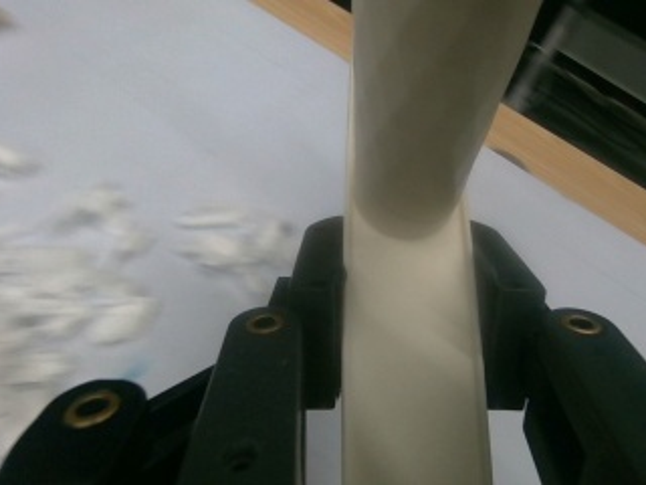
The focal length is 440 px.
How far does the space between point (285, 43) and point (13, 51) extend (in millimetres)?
182

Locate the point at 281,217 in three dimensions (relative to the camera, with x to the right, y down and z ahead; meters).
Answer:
(-0.023, -0.015, 0.258)

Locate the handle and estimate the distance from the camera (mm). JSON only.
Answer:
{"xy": [416, 304], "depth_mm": 85}

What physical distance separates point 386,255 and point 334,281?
0.052ft

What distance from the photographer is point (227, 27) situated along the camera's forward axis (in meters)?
0.357

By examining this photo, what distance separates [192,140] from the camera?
28.1 cm

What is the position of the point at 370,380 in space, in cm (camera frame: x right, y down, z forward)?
(0.9, 2.5, 7.7)

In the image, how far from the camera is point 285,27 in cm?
37.1

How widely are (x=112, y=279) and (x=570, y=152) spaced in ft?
1.200

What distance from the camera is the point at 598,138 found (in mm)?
1472

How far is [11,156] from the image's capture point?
0.253m

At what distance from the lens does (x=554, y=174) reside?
342mm

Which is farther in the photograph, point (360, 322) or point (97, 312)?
point (97, 312)

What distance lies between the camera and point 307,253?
9.3 cm

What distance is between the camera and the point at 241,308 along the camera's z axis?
0.730 ft

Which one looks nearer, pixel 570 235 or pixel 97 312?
pixel 97 312

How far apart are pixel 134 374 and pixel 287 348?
0.157 meters

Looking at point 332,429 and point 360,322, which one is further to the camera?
point 332,429
